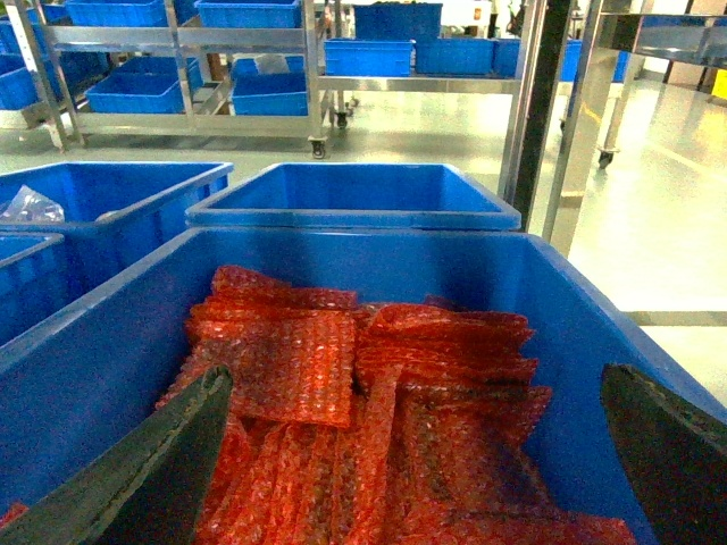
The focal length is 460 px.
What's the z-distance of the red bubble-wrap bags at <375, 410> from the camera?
about 311 mm
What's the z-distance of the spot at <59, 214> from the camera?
about 722 mm
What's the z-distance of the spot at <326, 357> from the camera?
about 350 mm
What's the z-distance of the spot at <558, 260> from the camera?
about 390 mm
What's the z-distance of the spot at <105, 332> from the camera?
about 294 mm
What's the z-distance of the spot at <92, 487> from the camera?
about 65 mm
